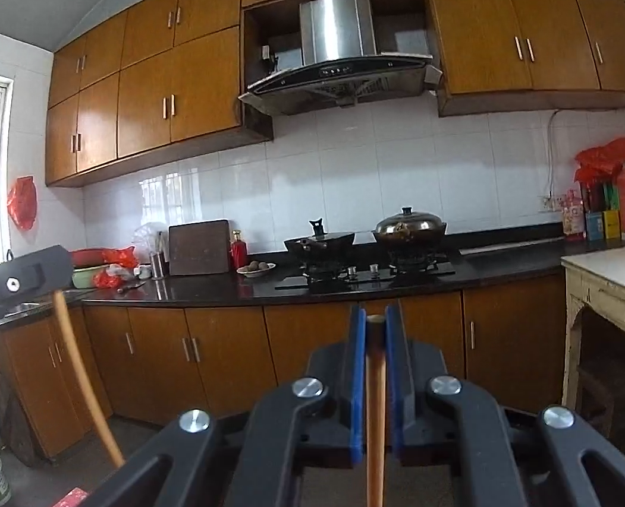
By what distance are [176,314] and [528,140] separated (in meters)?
1.904

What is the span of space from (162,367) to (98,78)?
1698mm

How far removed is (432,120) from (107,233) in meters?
2.238

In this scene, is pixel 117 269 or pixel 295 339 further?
pixel 117 269

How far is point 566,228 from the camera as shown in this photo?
4.914 ft

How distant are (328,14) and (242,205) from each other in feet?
3.612

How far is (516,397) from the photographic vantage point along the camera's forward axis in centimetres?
122.5

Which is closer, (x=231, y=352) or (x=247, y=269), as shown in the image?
(x=231, y=352)

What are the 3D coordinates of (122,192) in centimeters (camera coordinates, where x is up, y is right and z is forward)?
(38.5, -132.7, 225.1)

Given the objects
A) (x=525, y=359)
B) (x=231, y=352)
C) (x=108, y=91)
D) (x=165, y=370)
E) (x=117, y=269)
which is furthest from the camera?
(x=117, y=269)

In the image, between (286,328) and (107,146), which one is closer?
(286,328)

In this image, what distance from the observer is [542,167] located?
157.2 centimetres

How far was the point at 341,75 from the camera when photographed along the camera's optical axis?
1.352 meters

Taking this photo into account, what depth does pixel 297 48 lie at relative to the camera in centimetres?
181.3

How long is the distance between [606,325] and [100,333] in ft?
7.704

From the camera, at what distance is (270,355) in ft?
4.740

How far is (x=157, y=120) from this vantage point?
1.677 metres

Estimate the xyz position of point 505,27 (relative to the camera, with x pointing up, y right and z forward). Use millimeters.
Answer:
(986, 802, 1198)

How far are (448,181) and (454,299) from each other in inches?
29.03

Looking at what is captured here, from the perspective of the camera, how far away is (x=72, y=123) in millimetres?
1865

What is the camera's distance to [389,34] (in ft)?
5.523

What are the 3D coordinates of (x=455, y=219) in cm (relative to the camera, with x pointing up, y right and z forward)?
(16.5, 71.2, 172.8)

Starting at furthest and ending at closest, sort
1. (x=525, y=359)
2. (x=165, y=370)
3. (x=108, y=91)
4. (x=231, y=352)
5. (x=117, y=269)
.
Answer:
(x=117, y=269) > (x=108, y=91) > (x=165, y=370) > (x=231, y=352) > (x=525, y=359)
